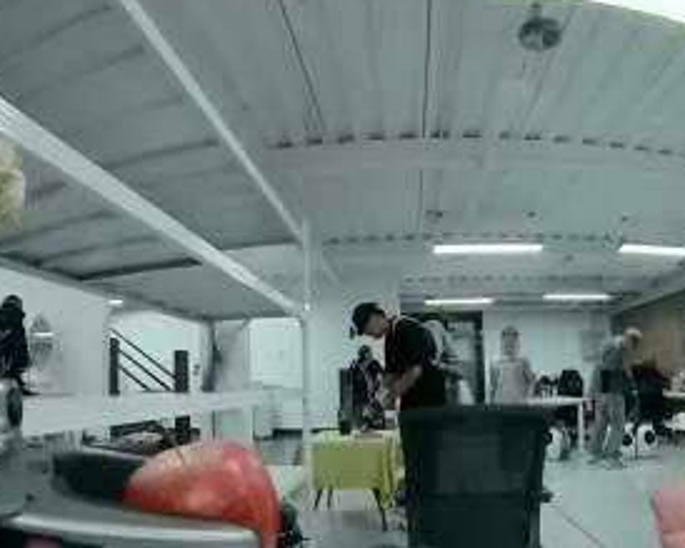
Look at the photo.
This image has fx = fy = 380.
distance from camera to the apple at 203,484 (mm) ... 162
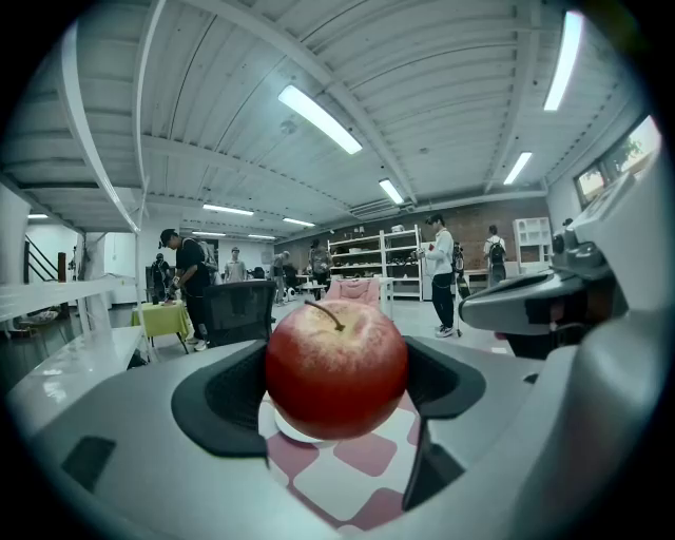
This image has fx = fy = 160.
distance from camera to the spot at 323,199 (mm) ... 3794
